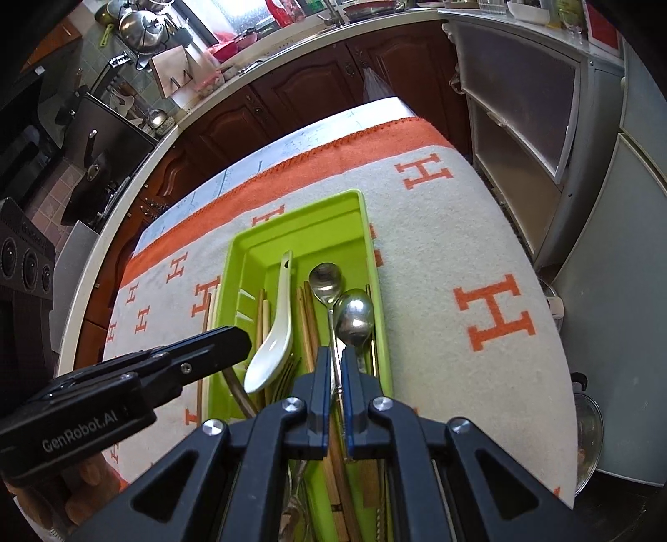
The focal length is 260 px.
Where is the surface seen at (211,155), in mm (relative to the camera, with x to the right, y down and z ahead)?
(-529, -567, 898)

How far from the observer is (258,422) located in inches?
2.74

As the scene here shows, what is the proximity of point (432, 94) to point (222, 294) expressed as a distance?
1000 mm

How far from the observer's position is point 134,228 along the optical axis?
57.1 cm

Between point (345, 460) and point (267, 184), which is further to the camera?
point (267, 184)

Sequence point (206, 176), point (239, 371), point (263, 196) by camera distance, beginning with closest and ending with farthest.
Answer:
point (239, 371) < point (263, 196) < point (206, 176)

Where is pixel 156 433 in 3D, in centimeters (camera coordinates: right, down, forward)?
(-21.2, 17.4, 21.1)

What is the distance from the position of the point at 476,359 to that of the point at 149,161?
3.199ft

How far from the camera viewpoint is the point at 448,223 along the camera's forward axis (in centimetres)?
18.2

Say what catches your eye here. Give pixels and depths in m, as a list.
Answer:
- white ceramic spoon [277,329]: 0.185 m
- lime green tray [300,233]: 0.204 m

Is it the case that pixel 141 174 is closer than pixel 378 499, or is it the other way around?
pixel 378 499

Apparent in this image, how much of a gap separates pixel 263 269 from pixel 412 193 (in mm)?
153

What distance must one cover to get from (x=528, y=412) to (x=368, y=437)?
11.3cm

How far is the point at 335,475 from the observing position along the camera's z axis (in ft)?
0.418

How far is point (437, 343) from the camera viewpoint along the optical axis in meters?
0.149

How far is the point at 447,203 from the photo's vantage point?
0.627 ft

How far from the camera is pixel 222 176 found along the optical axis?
418mm

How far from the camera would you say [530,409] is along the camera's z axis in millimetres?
105
